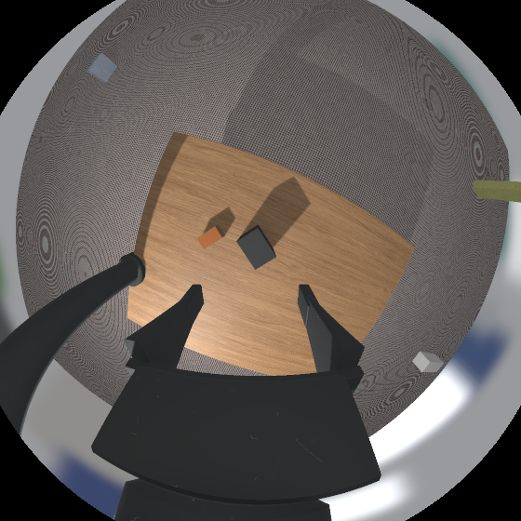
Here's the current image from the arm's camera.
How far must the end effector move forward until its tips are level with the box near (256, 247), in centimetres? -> 19.1 centimetres.
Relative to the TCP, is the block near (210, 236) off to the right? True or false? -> False.
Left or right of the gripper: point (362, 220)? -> Right.
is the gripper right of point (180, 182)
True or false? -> True.
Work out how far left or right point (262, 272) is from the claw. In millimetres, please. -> 12 millimetres right.
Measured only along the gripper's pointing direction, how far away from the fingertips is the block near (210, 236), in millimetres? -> 243 millimetres.
